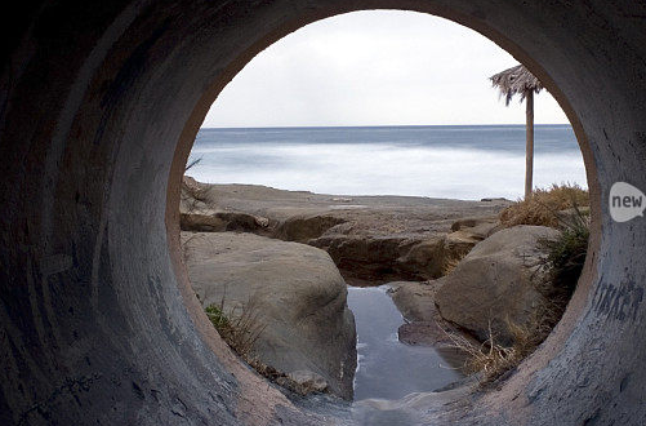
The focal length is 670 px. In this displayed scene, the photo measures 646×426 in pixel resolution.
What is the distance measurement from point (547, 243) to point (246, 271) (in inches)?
131

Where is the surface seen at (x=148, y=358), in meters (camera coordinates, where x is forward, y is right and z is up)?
(3.51, -0.89, -0.74)

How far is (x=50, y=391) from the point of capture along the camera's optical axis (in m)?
2.48

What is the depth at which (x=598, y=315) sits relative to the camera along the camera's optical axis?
4028mm

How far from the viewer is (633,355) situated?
10.7 feet

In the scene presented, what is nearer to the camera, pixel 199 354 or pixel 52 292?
pixel 52 292

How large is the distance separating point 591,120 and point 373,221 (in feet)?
34.1

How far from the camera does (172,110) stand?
4.28 metres

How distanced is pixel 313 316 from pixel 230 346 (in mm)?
1919

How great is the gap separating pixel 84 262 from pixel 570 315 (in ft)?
10.6

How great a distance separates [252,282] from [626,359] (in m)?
4.58

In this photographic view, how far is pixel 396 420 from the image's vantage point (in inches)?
206

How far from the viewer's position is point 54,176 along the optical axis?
2815mm

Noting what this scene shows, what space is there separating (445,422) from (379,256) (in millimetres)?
8218

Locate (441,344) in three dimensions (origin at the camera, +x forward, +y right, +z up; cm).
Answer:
(859, 155, -170)

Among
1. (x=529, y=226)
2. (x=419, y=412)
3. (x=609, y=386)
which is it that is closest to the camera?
(x=609, y=386)

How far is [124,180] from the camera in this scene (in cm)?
376

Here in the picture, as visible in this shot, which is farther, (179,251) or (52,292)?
(179,251)

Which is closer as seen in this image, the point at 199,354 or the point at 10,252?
the point at 10,252

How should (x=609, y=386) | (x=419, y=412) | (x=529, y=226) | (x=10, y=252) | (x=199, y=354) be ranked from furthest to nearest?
(x=529, y=226) → (x=419, y=412) → (x=199, y=354) → (x=609, y=386) → (x=10, y=252)

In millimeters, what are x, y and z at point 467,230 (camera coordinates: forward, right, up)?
(12668, 2791, -337)

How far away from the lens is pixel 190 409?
3.61 metres

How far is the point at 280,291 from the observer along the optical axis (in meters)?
7.09
